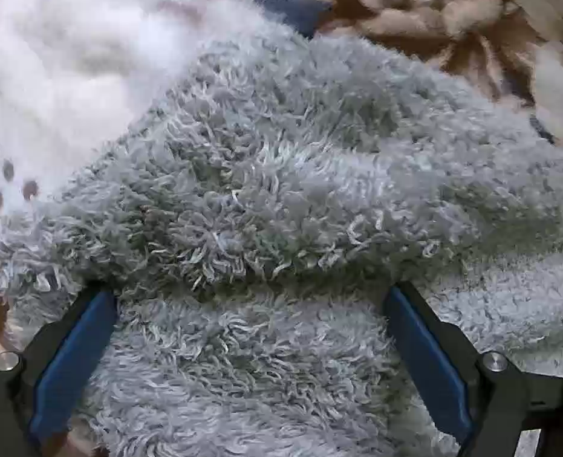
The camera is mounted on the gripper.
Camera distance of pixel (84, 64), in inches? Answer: 6.5 inches
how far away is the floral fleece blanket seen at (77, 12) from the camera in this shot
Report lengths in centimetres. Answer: 16.6 centimetres
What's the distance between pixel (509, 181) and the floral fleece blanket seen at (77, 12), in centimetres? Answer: 23.6 centimetres
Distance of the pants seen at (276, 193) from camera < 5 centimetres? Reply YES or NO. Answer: NO
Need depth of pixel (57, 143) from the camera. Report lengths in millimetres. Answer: 159 millimetres
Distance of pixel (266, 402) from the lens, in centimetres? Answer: 11.1 centimetres
